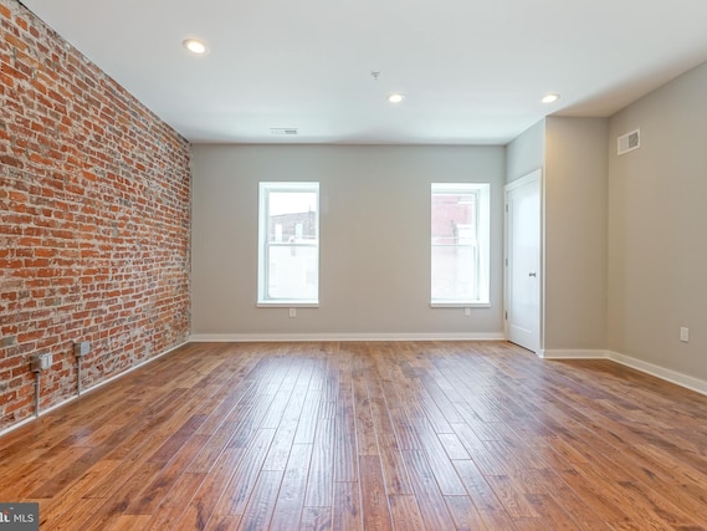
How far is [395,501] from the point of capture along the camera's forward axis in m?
1.58

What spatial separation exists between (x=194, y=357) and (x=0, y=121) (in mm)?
2698

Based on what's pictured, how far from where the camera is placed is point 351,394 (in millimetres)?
2892

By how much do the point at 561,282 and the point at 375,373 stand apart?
2.36 m

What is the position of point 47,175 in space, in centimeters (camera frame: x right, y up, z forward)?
(-214, 63, 254)

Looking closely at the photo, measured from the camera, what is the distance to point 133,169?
3604 millimetres

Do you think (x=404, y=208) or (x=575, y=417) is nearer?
(x=575, y=417)

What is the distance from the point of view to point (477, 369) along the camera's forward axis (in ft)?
11.9

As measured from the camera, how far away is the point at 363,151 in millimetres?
5013

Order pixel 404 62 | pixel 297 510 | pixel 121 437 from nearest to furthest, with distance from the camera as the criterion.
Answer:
pixel 297 510 < pixel 121 437 < pixel 404 62

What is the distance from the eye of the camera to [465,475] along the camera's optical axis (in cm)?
179

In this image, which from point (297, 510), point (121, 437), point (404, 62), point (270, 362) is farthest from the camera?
point (270, 362)

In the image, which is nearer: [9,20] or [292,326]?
[9,20]

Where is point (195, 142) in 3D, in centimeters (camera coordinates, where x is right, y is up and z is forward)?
(-213, 166, 490)

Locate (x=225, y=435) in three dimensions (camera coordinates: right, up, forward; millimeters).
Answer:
(-772, -1026, 2190)

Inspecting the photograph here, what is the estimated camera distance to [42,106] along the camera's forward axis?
8.18 ft

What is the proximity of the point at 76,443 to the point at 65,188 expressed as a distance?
5.90ft

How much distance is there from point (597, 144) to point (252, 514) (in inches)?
186

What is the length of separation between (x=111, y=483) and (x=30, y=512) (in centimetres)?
29

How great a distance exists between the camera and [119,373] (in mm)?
3354

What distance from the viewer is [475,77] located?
10.6 feet

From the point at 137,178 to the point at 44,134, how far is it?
1167mm

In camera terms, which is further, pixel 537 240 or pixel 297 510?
pixel 537 240
